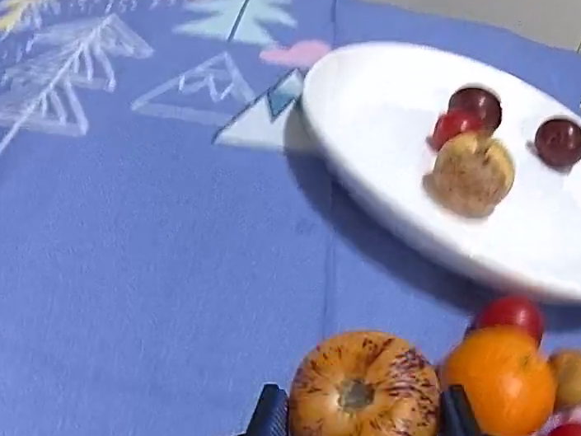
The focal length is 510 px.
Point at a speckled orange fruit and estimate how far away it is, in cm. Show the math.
Pixel: (363, 409)
Endpoints: (289, 412), (438, 412)
Size in pixels = 438 - 289 = 149 px
Real size ≈ 3.4 cm
Distance = focal length * real size / size in pixels = 510 * 3.4 / 149 = 11.6 cm
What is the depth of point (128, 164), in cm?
24.6
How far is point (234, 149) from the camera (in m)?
0.276
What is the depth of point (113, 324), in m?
0.184
